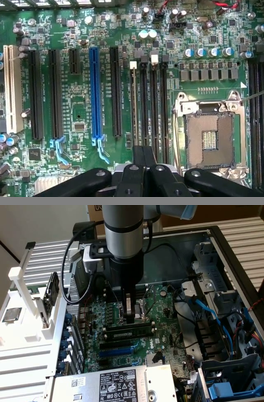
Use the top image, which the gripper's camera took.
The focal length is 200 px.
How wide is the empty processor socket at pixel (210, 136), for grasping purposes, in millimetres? 49mm or so.
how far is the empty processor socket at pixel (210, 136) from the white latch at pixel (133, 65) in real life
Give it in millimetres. Estimated: 113mm.
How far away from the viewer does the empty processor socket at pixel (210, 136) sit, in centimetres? Somewhere near 21.4cm.
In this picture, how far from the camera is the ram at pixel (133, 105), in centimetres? 21.2cm or so.
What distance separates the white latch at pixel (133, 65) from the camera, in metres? That's 0.192m.
